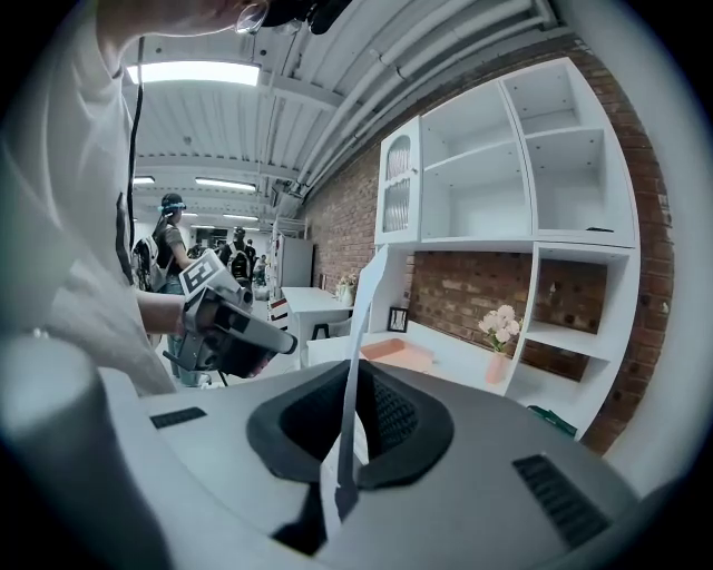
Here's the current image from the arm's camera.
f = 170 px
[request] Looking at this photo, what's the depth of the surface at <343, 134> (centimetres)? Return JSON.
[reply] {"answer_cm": 146.6}
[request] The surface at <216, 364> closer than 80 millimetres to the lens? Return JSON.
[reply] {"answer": false}
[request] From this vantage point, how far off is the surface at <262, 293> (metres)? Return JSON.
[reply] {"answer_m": 4.340}
